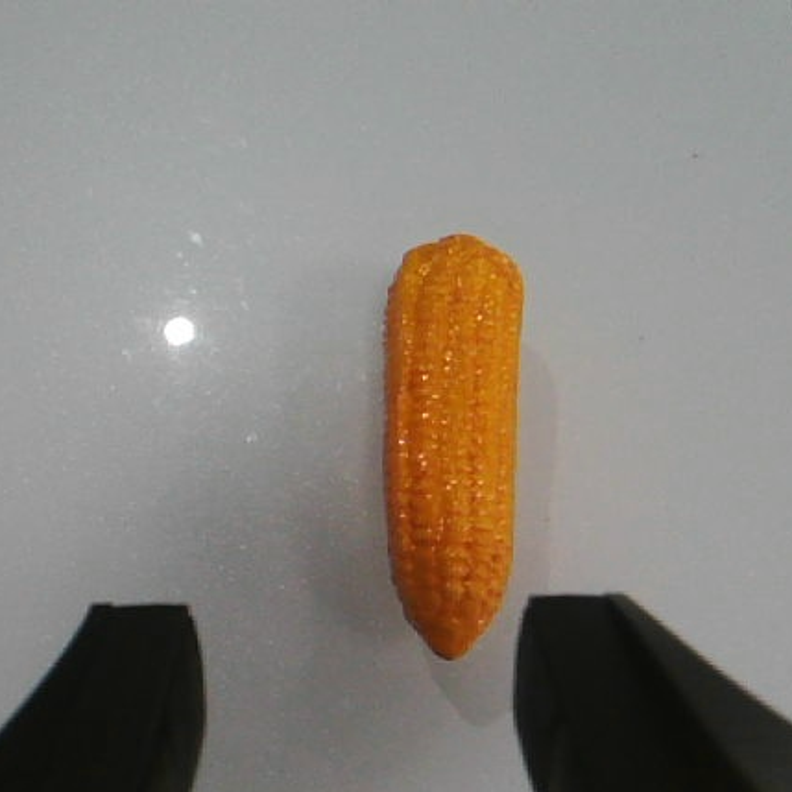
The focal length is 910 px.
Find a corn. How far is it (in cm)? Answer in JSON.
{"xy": [456, 294], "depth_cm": 28.3}
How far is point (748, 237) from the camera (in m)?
0.337
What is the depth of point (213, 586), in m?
0.300
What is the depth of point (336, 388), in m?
0.326
